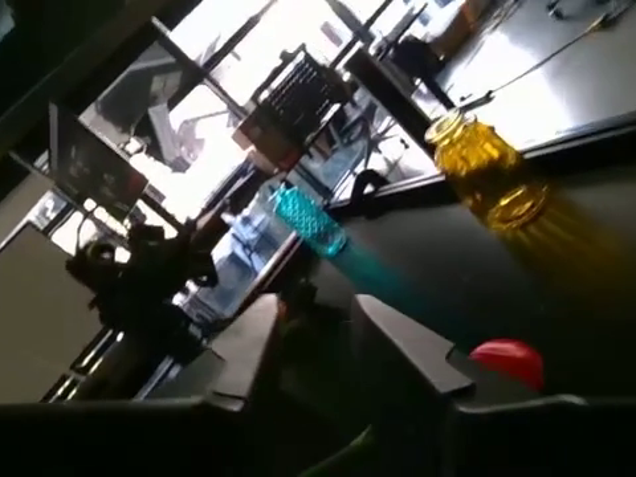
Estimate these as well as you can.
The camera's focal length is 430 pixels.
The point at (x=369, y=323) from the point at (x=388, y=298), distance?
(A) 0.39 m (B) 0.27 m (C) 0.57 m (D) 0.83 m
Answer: A
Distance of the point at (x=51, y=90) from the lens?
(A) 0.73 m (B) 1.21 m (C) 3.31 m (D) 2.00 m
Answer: C
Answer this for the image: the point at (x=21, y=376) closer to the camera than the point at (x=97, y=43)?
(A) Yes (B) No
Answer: A
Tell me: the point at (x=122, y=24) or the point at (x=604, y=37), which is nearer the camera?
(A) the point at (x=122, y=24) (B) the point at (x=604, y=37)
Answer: B
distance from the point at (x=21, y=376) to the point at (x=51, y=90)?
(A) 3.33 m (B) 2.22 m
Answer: B
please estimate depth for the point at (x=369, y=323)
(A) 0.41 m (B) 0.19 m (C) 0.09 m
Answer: C
